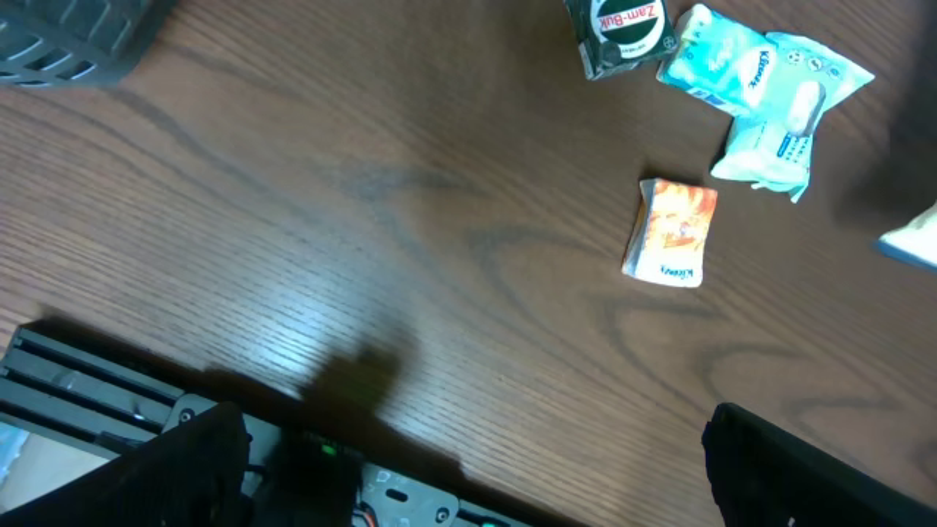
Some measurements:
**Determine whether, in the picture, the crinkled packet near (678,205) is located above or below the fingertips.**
Above

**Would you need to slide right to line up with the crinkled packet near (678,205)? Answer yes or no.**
Yes

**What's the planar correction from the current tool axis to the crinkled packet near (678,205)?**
0.147 m to the right, 0.038 m down

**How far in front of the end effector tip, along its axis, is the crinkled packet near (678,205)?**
About 0.250 m

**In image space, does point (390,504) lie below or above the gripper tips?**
Below

